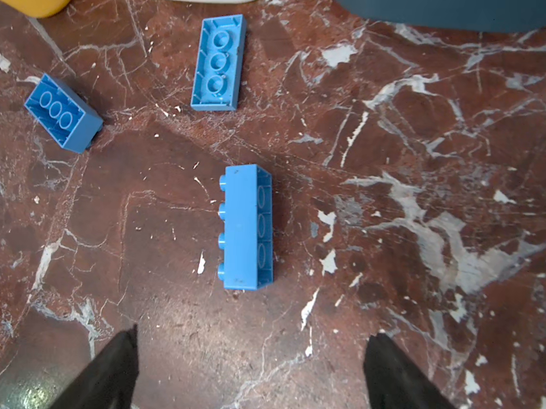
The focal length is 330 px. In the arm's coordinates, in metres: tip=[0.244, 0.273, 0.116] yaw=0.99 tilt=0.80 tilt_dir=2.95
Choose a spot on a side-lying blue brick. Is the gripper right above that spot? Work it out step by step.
Side-lying blue brick: at (245, 227)
Where the gripper would land: (309, 299)
Gap right in the image ≈ -0.027 m
Gap up in the image ≈ 0.037 m
Image right, in the arm's axes = (cos(yaw), sin(yaw)) = (cos(0.99), sin(0.99)) = (0.549, 0.836)
Image up, in the arm's axes = (-sin(yaw), cos(yaw)) = (-0.836, 0.549)
Move = gap right · image right + gap up · image up = -0.027 · (0.549, 0.836) + 0.037 · (-0.836, 0.549) = (-0.046, -0.002) m
New position = tip + move = (0.244, 0.273) + (-0.046, -0.002) = (0.198, 0.271) m
Length of the move = √((-0.046)² + (-0.002)²) = 0.046 m
Lined up (within 0.02 m)? 0.046 ≥ 0.02, so no
